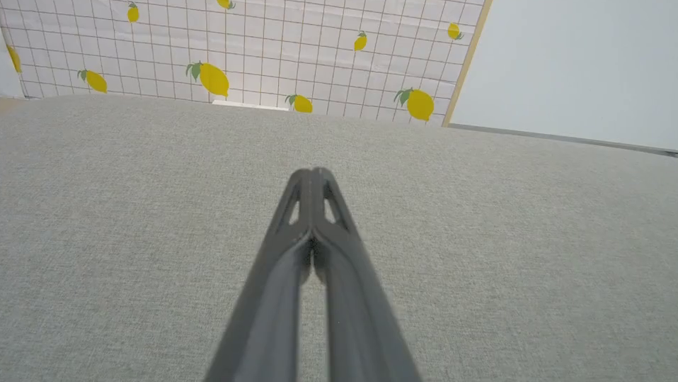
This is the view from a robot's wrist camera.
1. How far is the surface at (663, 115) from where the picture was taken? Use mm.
about 1302 mm
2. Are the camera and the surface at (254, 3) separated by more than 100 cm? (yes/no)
no
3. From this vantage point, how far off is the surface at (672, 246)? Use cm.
about 35.4 cm
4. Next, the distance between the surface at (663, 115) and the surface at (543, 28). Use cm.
about 62.0 cm
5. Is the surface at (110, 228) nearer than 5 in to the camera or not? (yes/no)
no
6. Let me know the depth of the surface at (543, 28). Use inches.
about 42.3 in
